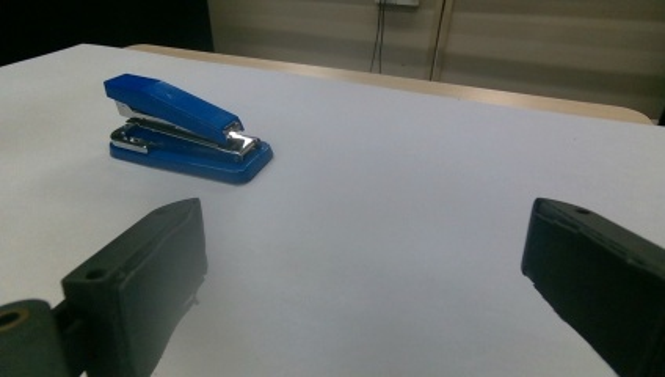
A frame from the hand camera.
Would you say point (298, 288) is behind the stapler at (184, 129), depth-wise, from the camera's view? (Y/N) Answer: N
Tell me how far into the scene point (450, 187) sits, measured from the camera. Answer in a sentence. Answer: Point (450, 187) sits 10 inches from the camera.
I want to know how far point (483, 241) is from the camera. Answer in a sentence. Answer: Point (483, 241) sits 8 inches from the camera.
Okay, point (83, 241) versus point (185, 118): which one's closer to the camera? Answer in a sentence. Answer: Depth-wise, of point (83, 241) and point (185, 118), the nearer is point (83, 241).
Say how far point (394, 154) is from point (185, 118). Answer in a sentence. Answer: Going straight from point (394, 154) to point (185, 118) covers 6 inches.
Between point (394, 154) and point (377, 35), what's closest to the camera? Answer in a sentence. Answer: Measured from the camera, the closer of point (394, 154) and point (377, 35) is point (394, 154).
